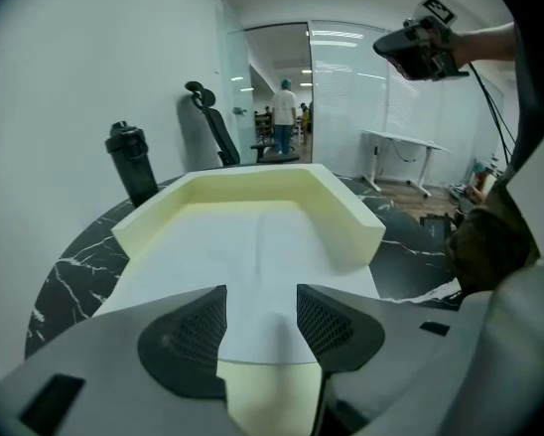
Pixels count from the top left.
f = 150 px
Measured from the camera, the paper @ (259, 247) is 8.1 inches away.
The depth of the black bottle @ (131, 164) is 9.0 inches.
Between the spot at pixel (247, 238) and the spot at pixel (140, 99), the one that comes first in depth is the spot at pixel (247, 238).
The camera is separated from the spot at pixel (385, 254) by 7.2 inches.
